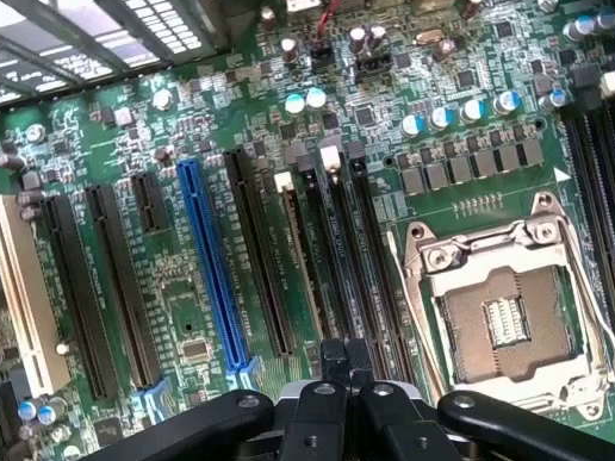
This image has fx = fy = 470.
Query: Find out if the surface at (x=81, y=22) is farther than 40 cm from the camera
Reply YES or NO.
Result: NO
Query: what is distance between the surface at (x=81, y=22) and the bare processor socket at (x=505, y=321)
Report lengths in cm. Just the number.
Result: 19.9
Query: how far away is the bare processor socket at (x=505, y=321) from the camera in this shot
Report lengths in cm. Just the number.
Result: 20.3
Query: what depth is the surface at (x=508, y=92) at
Report lengths in cm. Just the number.
Result: 19.1
Query: I want to know how far the surface at (x=484, y=274) is from the camera. Report lengths in cm. Just the number.
Result: 19.4
Query: How much distance separates the camera from the surface at (x=213, y=207) in cm? Just the number.
Result: 20.4
